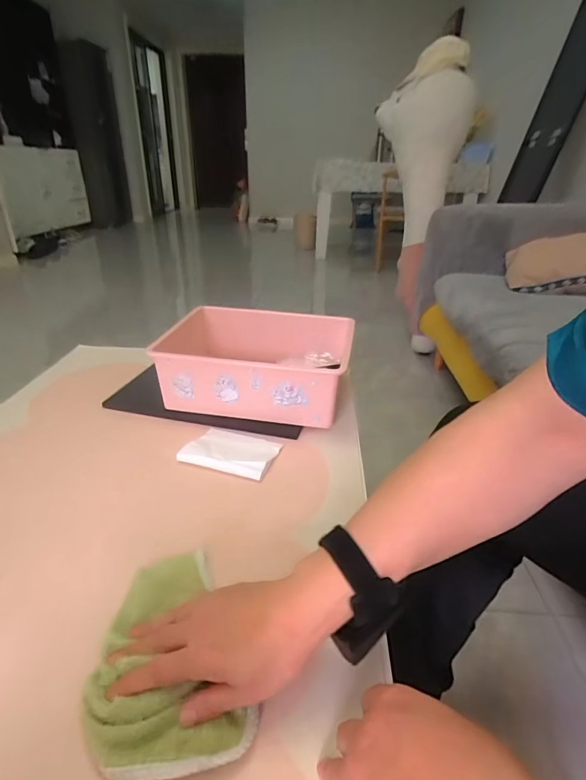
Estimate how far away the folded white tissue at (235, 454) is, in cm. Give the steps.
Edge pixels: (188, 442), (271, 463)
True size: about 12.3 cm
Size in pixels = sqrt((271 - 188)^2 + (463 - 442)^2) = 86 px
Focal length: about 430 px
Distance from the camera = focal length * true size / size in pixels = 430 * 12.3 / 86 = 61.5 cm
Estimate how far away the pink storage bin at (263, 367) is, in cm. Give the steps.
Edge pixels: (147, 350), (347, 369)
True size: about 35.3 cm
Size in pixels = sqrt((347 - 147)^2 + (369 - 350)^2) = 201 px
Distance from the camera = focal length * true size / size in pixels = 430 * 35.3 / 201 = 75.5 cm
